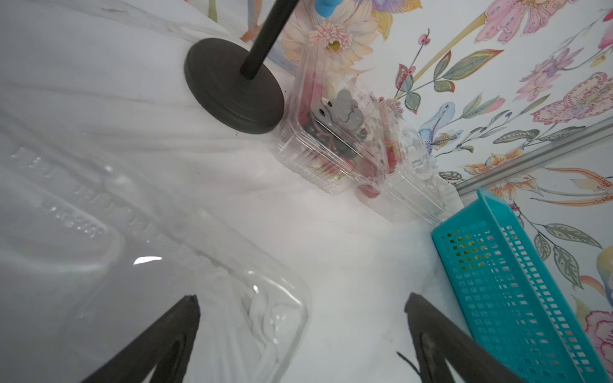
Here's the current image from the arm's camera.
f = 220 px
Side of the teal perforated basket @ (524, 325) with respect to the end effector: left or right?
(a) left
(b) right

b

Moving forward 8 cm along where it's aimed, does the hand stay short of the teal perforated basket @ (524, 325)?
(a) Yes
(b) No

a

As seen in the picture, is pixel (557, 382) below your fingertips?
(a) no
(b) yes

b

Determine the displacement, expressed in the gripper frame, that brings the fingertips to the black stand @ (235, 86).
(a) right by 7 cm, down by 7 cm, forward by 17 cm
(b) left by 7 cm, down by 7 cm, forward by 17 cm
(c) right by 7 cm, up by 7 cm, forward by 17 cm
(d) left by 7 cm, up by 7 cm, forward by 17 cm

d

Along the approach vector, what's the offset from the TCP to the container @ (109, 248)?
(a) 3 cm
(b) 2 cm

a

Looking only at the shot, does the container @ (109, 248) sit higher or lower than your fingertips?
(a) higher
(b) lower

a

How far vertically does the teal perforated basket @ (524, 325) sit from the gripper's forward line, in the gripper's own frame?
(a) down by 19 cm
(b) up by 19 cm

a

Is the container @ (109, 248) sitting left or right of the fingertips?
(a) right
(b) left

b

